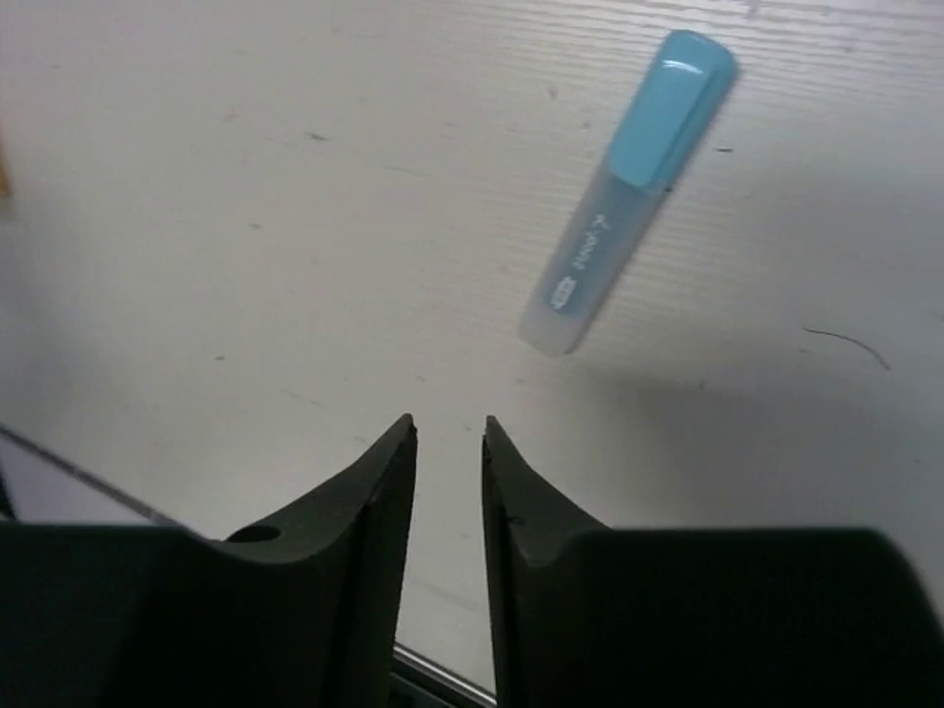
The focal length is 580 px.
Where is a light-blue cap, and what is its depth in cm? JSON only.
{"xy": [689, 77], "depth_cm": 17.2}
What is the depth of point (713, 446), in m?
0.225
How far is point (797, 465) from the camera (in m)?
0.213
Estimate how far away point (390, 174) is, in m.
0.244
